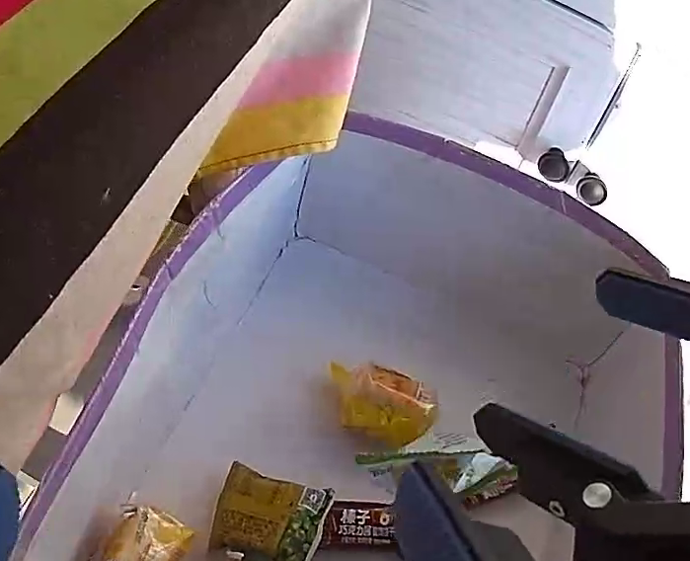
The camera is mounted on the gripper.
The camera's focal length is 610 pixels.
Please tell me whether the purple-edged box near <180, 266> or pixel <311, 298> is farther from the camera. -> Pixel <311, 298>
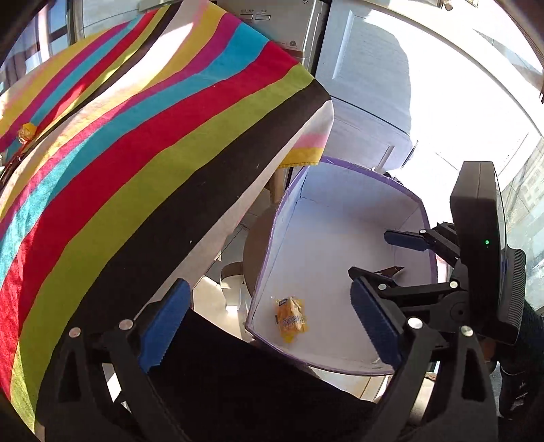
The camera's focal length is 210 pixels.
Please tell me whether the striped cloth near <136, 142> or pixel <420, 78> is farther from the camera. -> Pixel <420, 78>
